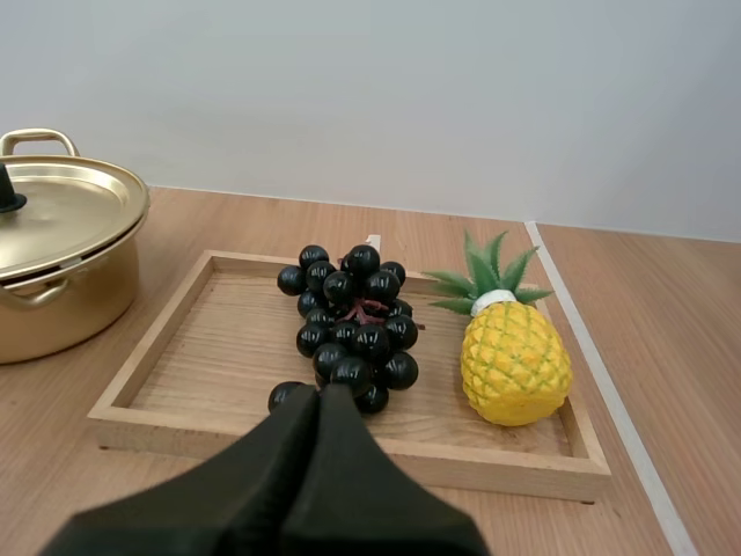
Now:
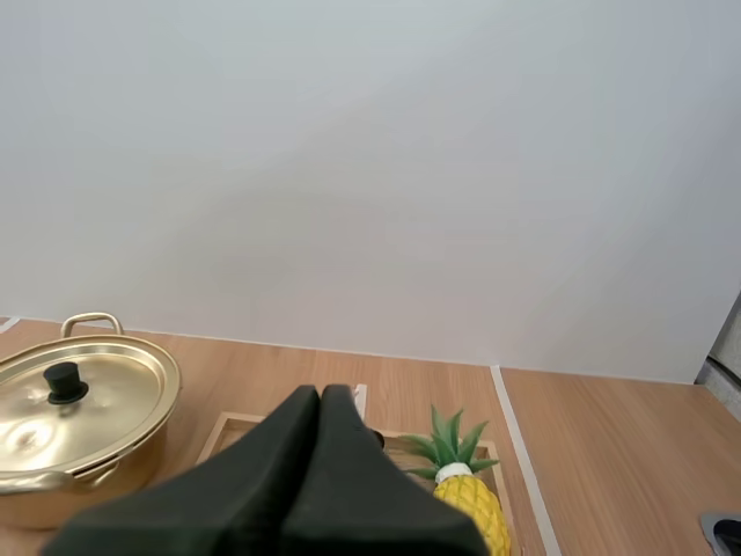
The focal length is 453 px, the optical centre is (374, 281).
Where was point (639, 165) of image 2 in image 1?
out of view
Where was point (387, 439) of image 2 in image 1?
[407, 280]
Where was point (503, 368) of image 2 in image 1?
[539, 224]
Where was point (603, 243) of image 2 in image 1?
[684, 49]
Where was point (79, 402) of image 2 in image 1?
[13, 213]
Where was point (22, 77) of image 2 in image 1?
out of view
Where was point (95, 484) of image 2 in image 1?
[36, 301]
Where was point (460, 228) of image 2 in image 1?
[500, 30]
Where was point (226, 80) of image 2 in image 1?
out of view
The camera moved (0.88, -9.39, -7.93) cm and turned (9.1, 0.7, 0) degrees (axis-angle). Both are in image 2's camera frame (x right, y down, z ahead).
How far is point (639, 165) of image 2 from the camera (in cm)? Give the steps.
In image 1: out of view, so can't triangulate
Depth by eye ≈ 44.9 cm
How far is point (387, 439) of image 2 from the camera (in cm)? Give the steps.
In image 1: (407, 280)
Lens distortion: small
Corrected for the turn = (407, 280) rotated by (-9.1, -0.7, 0) degrees = (402, 353)
Shift in y = 353 - 439 = -86 px
Pixels from centre = 353 - 281 = 72 px
Depth = (focal length * move down - pixels from centre * move ahead) / shift = (453 * (-9.39) - 72 * (-7.93)) / (-86) = (-4253.67 - (-570.96)) / (-86) = -3682.71 / (-86) = 42.8 cm
